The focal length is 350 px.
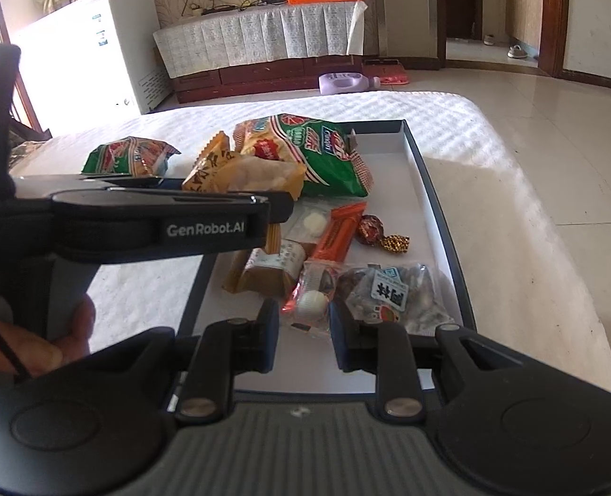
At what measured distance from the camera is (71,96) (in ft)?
5.824

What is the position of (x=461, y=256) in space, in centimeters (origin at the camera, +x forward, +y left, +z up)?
(26.6, -12.7, -0.9)

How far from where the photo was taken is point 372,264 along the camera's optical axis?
0.254 m

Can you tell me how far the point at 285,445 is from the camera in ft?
0.168

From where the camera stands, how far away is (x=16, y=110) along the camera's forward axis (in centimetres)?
176.4

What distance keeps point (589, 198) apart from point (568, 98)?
1.229 meters

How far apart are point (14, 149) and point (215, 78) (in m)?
1.456

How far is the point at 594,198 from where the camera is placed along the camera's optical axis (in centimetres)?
101.1

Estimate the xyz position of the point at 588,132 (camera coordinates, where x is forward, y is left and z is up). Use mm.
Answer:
(1364, -1544, 584)

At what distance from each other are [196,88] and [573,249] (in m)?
2.127

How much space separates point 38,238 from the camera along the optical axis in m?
0.097

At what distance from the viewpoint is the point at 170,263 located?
0.304 meters

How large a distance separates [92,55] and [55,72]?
39.1 centimetres

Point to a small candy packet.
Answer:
(313, 297)

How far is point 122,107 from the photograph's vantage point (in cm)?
181.9

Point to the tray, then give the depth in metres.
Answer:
(433, 213), 0.262 metres

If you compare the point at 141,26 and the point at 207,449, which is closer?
the point at 207,449

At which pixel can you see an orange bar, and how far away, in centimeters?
(339, 232), 25.9 centimeters

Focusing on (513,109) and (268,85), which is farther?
(268,85)

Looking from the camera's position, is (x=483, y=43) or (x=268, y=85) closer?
(x=268, y=85)
